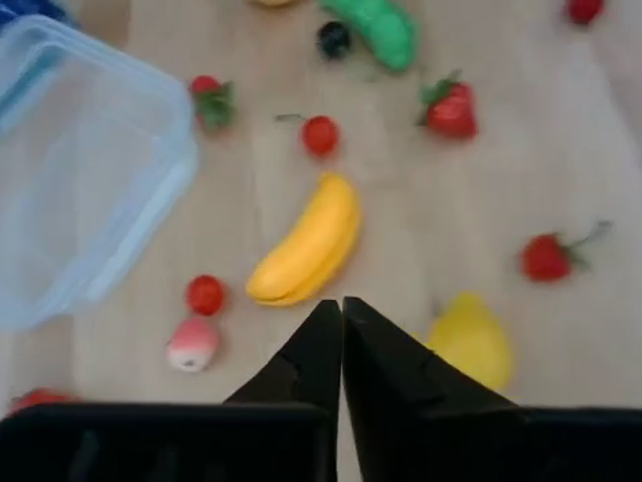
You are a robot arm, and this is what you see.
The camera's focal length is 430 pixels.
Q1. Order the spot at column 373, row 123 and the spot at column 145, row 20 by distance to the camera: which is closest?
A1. the spot at column 373, row 123

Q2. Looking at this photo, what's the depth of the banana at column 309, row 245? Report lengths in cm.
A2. 24.8 centimeters

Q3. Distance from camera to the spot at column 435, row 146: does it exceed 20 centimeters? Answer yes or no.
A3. yes

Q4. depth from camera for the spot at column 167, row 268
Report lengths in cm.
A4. 28.9 centimeters

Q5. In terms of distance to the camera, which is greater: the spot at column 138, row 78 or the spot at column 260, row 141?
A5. the spot at column 260, row 141

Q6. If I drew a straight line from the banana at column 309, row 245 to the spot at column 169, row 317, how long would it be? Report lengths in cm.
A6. 10.8 centimeters

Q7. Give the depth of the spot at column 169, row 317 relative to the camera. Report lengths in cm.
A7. 27.7 centimeters

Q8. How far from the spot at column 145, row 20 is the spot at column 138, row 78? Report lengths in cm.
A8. 14.1 centimeters

